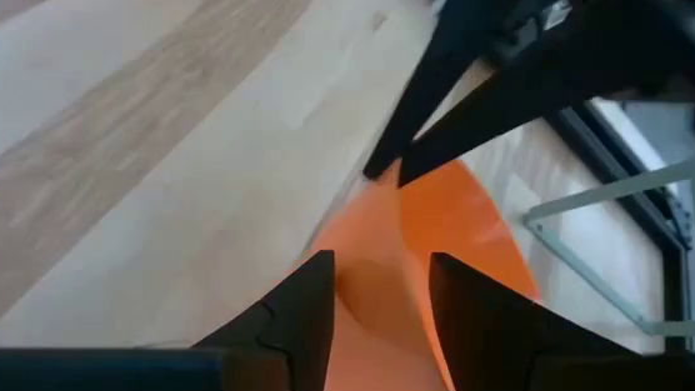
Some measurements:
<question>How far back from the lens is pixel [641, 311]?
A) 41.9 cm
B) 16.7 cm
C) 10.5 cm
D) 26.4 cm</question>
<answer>A</answer>
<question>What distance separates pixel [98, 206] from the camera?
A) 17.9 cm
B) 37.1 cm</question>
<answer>A</answer>
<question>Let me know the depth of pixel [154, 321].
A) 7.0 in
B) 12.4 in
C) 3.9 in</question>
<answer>A</answer>
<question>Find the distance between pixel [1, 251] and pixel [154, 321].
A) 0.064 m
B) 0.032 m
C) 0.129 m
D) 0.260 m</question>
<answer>A</answer>
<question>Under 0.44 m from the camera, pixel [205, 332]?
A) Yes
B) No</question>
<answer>A</answer>
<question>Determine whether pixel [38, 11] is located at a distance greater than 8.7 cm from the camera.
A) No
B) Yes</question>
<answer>B</answer>
